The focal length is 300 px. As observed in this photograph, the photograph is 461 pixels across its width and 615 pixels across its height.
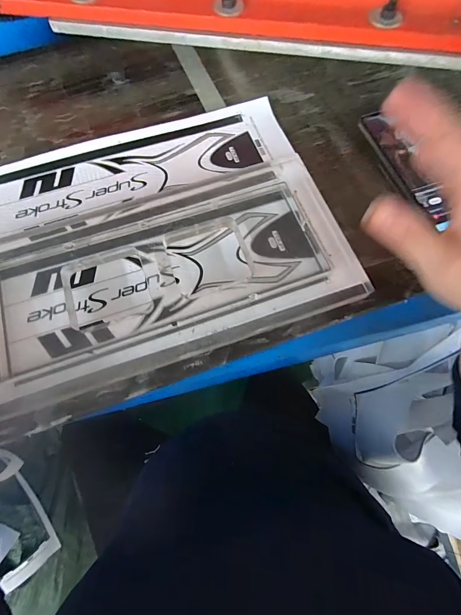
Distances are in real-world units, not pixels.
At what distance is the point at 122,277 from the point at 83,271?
0.038m

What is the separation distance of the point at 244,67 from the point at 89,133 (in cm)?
20.0

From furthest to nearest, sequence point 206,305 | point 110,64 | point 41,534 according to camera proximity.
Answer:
point 41,534
point 110,64
point 206,305

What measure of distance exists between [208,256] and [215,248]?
0.011m

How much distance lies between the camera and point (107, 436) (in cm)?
59.1

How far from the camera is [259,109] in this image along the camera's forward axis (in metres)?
0.339

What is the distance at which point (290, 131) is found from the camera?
13.09 inches

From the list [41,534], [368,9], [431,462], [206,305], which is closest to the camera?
[206,305]

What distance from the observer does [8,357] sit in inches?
8.88

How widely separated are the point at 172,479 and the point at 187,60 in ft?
1.958

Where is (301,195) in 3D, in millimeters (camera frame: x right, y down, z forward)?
(66, -108, 297)

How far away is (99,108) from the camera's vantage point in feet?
1.090

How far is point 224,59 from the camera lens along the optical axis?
366 millimetres

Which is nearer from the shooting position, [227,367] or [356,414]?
[227,367]

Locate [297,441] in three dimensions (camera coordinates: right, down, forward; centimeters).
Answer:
(10.9, 22.4, 52.8)

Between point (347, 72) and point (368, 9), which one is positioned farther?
point (347, 72)

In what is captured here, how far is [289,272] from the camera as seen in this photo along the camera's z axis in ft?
0.891

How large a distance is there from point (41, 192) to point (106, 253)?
0.375 feet

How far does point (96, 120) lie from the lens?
1.073 ft

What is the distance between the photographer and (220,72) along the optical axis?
0.359m

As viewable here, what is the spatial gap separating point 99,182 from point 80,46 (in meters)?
0.220

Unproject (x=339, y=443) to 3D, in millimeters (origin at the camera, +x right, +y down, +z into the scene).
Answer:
(167, 213, 499)

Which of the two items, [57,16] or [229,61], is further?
[229,61]
